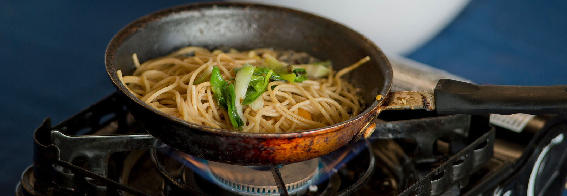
<question>how far past the cooked spaghetti located at (235, 92) is pixel (182, 16), depth-wise
Give it in millimetres. Just the number.</question>
<answer>95</answer>
<question>Say the depth of pixel (235, 39). Give it in millimetres. Just the number.</question>
<answer>601</answer>
<question>What's the depth of pixel (312, 51) in this frame, in millimetres? Just the number.</question>
<answer>599</answer>
<question>Report the depth value at pixel (124, 165). Give it in millimetres. Just the number.</question>
<answer>520</answer>
<question>In the actual world, pixel (124, 165) is how far from the cooked spaghetti located at (235, 92), in millimetres? Just the number.</question>
<answer>128</answer>
<question>Distance of pixel (182, 16) relative to pixel (312, 51), in millimetres? Just the number.</question>
<answer>131</answer>
